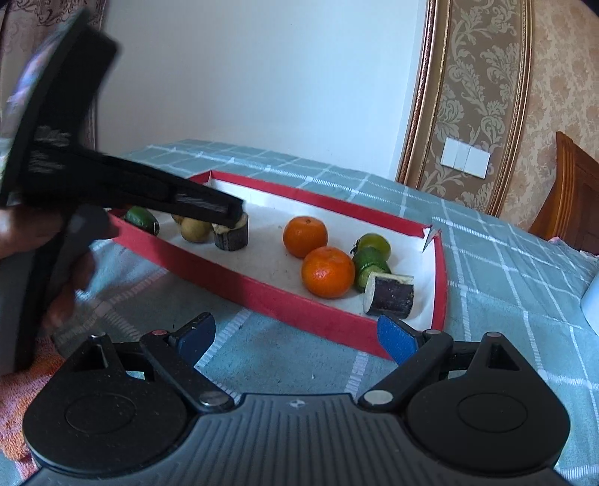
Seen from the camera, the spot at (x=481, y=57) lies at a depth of 562 millimeters.
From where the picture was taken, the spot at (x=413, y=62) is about 665 millimeters away.
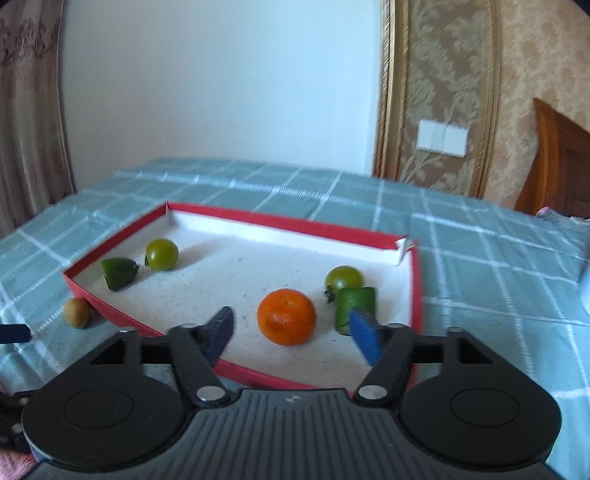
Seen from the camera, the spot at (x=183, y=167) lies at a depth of 621 millimeters.
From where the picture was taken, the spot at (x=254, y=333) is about 208 millimeters away.
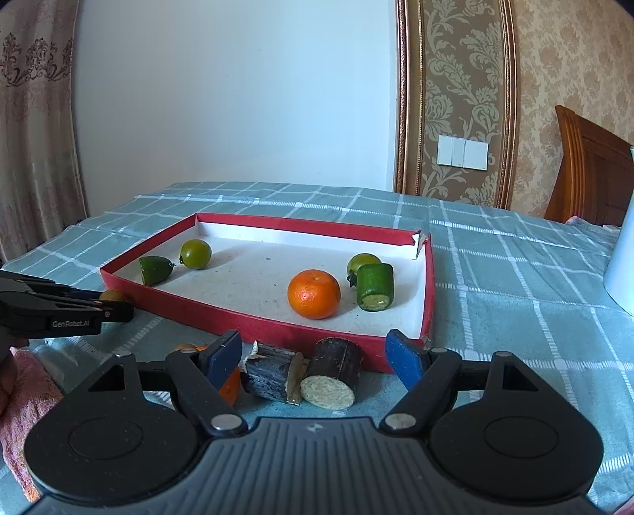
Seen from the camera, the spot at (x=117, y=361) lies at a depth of 74 millimeters.
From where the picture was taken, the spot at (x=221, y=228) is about 398 millimeters away.
